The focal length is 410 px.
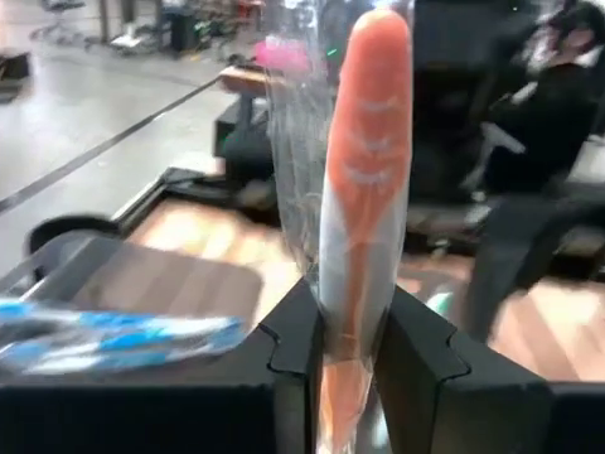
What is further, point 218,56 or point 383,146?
point 218,56

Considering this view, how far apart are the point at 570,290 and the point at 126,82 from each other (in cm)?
460.9

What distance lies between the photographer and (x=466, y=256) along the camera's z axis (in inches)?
24.21

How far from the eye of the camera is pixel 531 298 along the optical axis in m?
0.55

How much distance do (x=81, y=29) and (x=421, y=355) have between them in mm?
6241

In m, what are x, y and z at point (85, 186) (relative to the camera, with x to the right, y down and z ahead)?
(-1.276, -0.241, 2.408)

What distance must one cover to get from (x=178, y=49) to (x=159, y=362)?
5.57m

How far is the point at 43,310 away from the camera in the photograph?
315mm

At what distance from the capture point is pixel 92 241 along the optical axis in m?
0.44

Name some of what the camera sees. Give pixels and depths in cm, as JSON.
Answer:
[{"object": "wrapped orange toothbrush", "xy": [363, 164], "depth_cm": 7.0}]

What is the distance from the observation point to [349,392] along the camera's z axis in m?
0.10

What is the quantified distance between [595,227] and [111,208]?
2.37 metres

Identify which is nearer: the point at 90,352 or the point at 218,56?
the point at 90,352

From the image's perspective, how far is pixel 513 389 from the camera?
0.136 feet

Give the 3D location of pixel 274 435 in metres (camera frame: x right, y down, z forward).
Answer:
(-0.002, 0.018, 0.035)

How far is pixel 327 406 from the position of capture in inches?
3.86

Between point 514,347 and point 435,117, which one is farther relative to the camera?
point 514,347

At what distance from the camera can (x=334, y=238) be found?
0.08m
